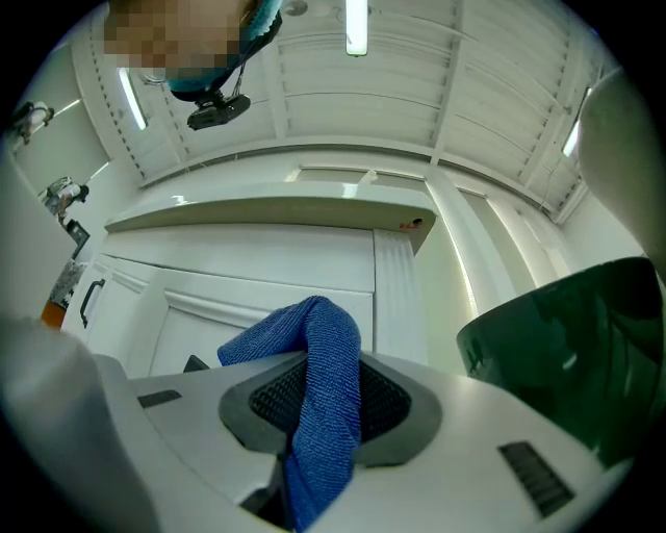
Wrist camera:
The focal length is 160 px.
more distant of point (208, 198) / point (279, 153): point (279, 153)
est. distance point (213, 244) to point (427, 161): 2.44 metres
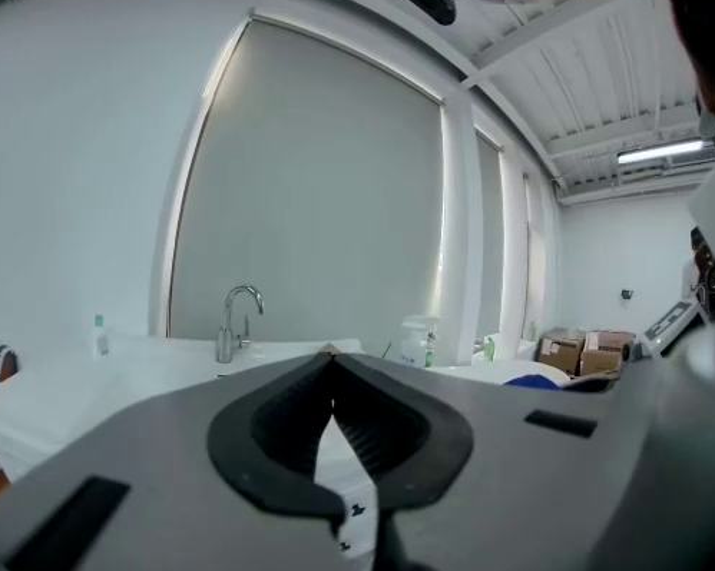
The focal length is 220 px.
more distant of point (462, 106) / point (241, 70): point (462, 106)
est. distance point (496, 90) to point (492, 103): 0.31 metres
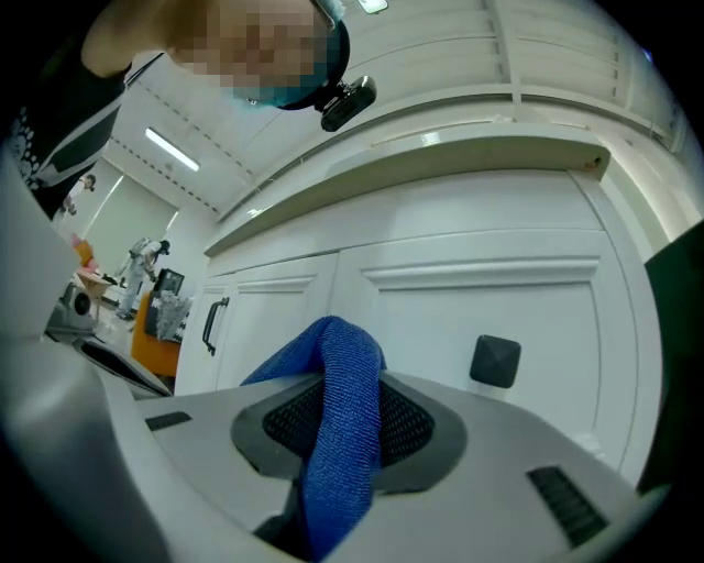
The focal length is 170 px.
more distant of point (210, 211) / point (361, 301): point (210, 211)
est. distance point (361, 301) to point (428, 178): 0.18 metres
